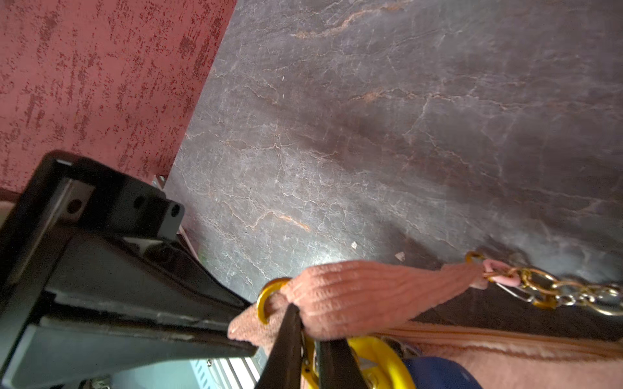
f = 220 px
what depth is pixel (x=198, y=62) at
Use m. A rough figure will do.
0.52 m
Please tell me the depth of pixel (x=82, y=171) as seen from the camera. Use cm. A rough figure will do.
9 cm
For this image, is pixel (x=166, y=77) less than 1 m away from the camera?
yes
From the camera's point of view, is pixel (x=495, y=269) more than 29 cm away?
no
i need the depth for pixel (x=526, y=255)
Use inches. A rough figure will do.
6 in
